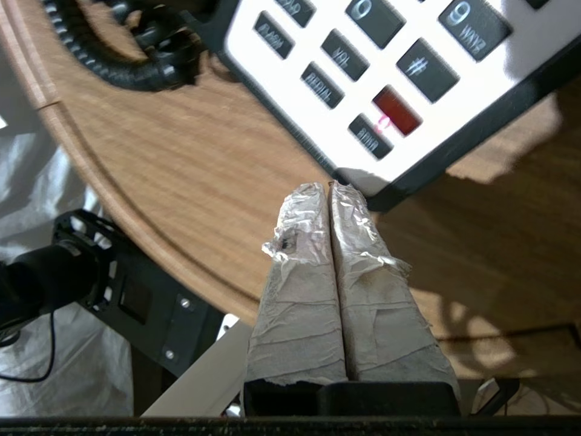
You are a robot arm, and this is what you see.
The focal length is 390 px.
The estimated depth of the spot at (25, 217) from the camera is 629 mm.
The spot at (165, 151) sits 218 mm from the camera.
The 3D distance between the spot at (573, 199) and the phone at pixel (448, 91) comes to 65 mm.
